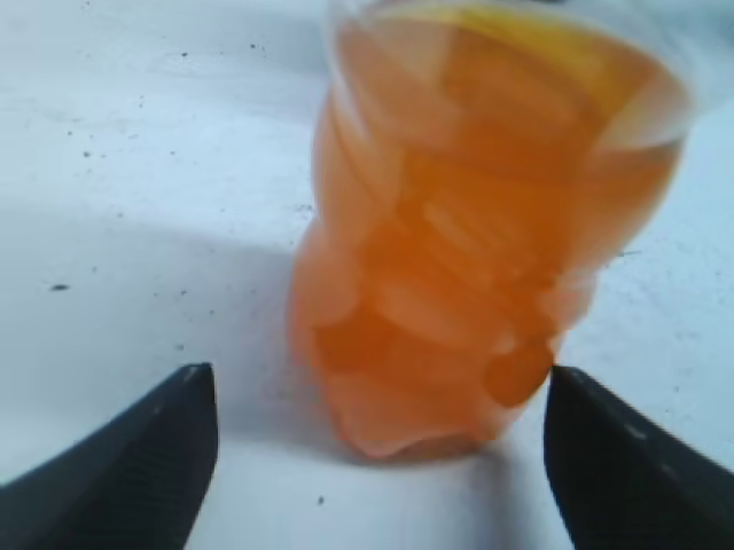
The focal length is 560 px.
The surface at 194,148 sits 17 centimeters from the camera.
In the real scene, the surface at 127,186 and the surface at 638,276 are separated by 14 centimeters, point to point.
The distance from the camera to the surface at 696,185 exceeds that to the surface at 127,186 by 4 centimeters.
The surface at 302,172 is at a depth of 17 centimeters.
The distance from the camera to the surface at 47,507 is 7 centimeters.
